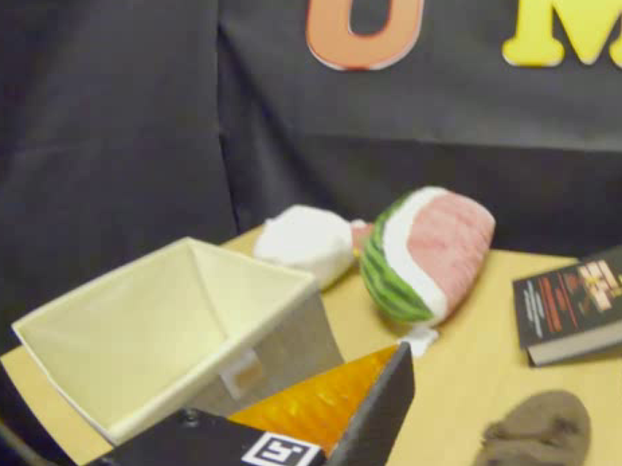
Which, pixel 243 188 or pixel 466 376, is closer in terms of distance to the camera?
pixel 466 376

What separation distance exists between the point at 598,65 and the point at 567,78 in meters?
0.066

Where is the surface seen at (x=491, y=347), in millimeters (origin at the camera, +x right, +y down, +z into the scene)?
(197, 162, 471)

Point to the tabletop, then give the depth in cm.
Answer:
(466, 364), 45.3 cm

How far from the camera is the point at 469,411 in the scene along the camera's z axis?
15.04 inches

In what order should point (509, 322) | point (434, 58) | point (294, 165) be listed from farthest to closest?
point (294, 165)
point (434, 58)
point (509, 322)

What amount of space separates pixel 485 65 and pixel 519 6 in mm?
150

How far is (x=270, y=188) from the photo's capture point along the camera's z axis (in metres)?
1.166

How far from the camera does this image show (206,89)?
3.678ft

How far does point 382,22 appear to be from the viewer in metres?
0.819

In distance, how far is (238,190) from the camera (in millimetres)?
1241

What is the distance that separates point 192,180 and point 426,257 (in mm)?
834

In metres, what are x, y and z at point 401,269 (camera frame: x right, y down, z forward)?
(0.104, 0.048, 0.501)

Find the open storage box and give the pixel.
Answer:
(178, 331)

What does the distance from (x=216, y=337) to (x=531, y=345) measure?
0.373 meters

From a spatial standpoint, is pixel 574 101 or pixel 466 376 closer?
pixel 466 376

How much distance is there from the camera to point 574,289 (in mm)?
437

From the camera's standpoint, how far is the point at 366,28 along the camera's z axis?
0.847 meters

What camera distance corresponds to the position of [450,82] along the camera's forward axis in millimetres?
763
